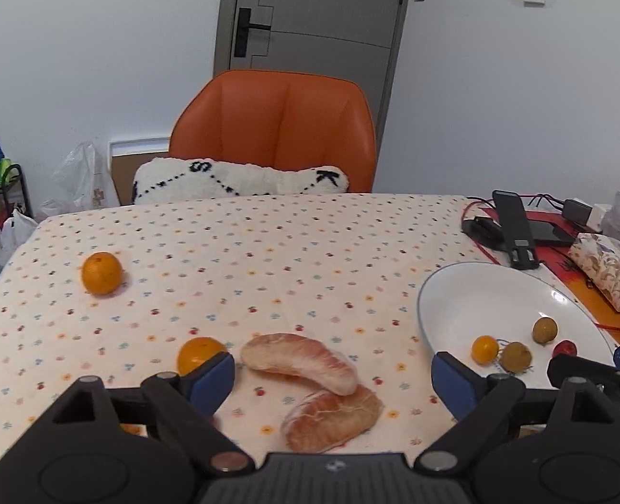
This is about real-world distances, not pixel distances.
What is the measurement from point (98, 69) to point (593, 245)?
1797mm

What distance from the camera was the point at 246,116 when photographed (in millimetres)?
787

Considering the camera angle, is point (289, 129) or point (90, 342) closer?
point (90, 342)

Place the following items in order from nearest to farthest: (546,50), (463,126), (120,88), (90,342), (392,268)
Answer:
(90,342), (392,268), (546,50), (463,126), (120,88)

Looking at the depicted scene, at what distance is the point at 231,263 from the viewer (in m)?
0.366

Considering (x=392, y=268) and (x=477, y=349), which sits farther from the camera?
(x=392, y=268)

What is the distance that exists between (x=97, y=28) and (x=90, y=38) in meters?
0.054

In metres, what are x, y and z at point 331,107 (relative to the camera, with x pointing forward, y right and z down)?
(0.754, 0.044, -0.325)

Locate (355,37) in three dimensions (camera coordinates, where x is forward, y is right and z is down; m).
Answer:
(1.495, 0.203, -1.042)

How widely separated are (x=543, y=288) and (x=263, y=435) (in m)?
0.314

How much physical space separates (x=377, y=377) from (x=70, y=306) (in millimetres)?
285

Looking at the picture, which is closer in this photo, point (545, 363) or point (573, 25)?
point (545, 363)

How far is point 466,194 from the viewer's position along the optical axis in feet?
4.104

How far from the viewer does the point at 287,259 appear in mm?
382

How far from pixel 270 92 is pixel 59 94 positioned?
1.201 m

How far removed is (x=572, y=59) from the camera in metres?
0.704

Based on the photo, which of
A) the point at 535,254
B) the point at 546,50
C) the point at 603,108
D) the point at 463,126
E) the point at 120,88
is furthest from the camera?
the point at 120,88

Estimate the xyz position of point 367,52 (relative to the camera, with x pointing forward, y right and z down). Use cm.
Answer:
(155.0, 26.8, -99.0)

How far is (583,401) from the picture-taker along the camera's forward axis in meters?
0.071

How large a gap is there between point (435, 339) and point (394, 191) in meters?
1.563

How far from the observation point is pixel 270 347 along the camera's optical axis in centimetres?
24.8

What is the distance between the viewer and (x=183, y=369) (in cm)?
21.9

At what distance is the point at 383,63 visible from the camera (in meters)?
1.601
